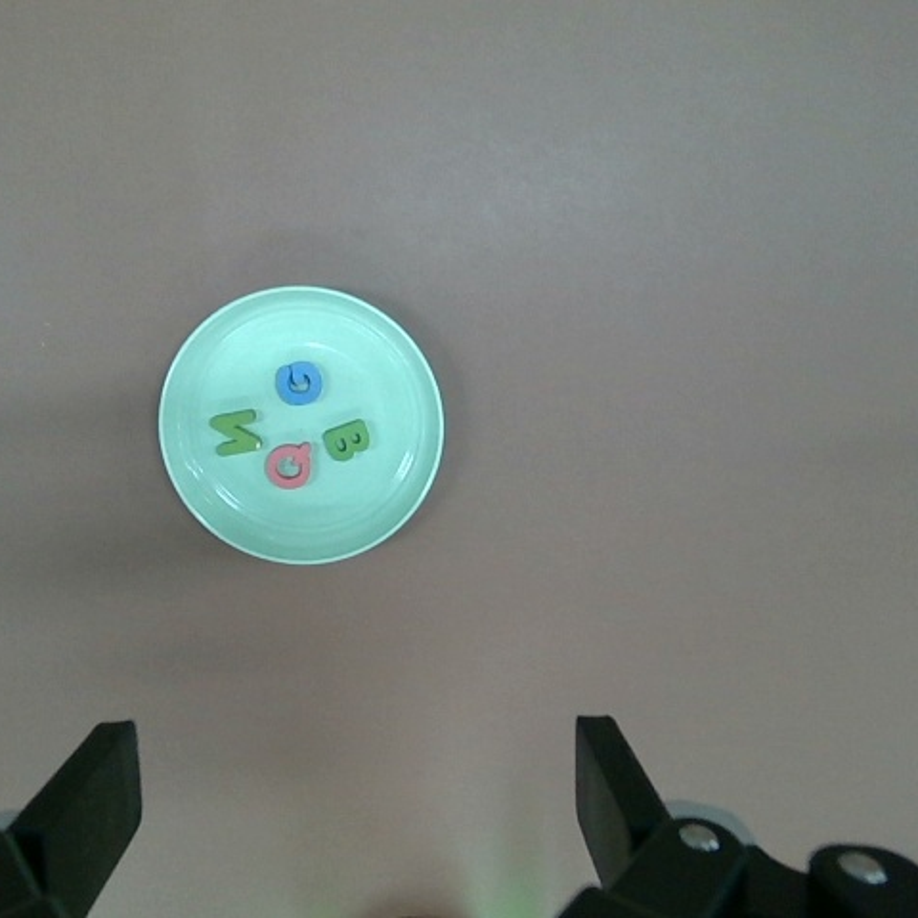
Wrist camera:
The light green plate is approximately 19.9 centimetres in width.
